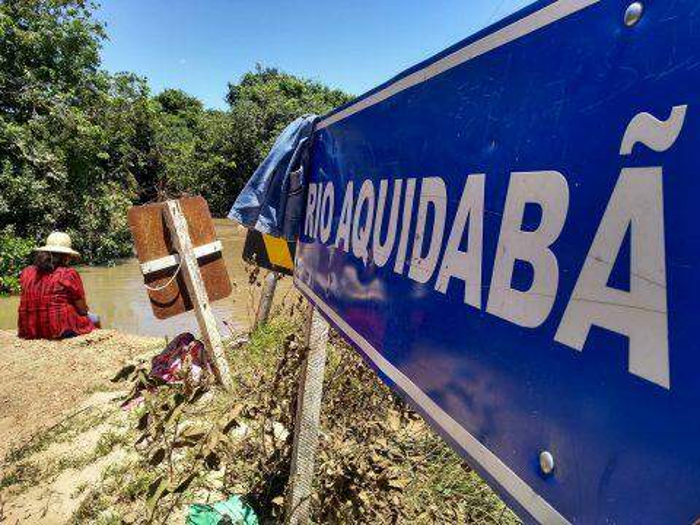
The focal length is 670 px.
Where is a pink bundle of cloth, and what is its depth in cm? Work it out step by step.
Pixel: (181, 360)
Edge pixels: (150, 371), (204, 352)
Apparent size = √((204 − 150)² + (371 − 352)²) = 57 px
Actual size ≈ 35.1 cm
Depth = focal length × actual size ÷ apparent size = 670 × 35.1 ÷ 57 = 412.6 cm
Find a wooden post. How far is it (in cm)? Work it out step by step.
Pixel: (197, 289)
Edge pixels: (169, 200), (228, 388)
Apparent size = √((228 − 169)² + (388 − 200)²) = 197 px
Actual size ≈ 108.9 cm
Depth = focal length × actual size ÷ apparent size = 670 × 108.9 ÷ 197 = 370.4 cm
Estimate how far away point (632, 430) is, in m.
1.416
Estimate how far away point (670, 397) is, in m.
1.389
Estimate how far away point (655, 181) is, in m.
1.408
